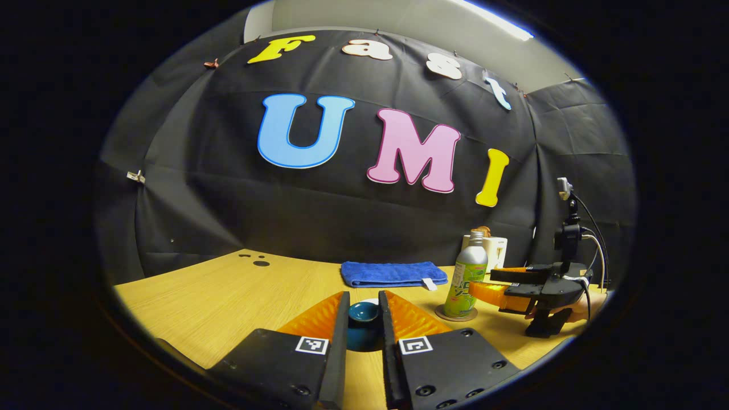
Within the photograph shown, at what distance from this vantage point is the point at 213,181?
0.479 meters

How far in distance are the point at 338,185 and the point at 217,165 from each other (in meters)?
0.468

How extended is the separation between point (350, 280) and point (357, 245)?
0.223 m

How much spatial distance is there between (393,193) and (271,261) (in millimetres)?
501

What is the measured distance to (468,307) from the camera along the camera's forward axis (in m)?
0.257

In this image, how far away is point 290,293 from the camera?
0.331m

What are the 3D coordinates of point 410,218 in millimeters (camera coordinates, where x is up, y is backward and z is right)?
(-38, -670, 155)

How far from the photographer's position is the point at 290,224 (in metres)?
0.595

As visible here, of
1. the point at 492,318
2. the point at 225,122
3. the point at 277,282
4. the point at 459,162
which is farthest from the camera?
the point at 459,162

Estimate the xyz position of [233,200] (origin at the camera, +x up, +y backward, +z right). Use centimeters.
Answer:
(3.7, -52.2, -47.7)

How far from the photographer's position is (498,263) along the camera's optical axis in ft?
1.882

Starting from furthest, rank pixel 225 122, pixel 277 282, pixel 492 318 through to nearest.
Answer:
pixel 225 122, pixel 277 282, pixel 492 318

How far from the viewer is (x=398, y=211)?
2.166 feet

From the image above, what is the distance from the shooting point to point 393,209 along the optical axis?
0.656 meters

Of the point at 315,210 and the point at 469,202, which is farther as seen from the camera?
the point at 469,202

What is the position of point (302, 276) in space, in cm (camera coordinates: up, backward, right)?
(-21.1, -45.6, -18.3)

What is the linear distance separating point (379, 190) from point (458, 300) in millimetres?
473

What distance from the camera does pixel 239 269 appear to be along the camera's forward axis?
387 millimetres

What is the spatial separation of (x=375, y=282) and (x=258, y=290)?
11.28 inches

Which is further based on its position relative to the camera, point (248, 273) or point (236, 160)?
point (236, 160)

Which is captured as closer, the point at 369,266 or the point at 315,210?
the point at 369,266

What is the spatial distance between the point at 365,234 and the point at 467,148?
2.000ft

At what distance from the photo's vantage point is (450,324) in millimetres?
247
